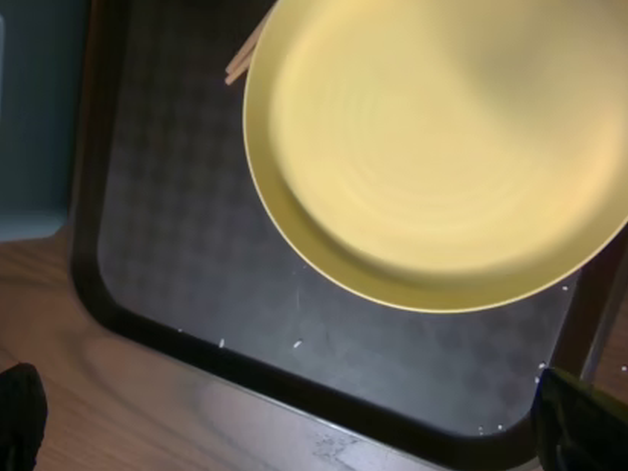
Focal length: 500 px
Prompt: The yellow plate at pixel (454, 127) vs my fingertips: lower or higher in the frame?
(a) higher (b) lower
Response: (a) higher

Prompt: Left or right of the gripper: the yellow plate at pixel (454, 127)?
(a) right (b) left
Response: (a) right

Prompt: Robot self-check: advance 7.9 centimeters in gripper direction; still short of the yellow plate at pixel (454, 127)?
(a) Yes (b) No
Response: (a) Yes

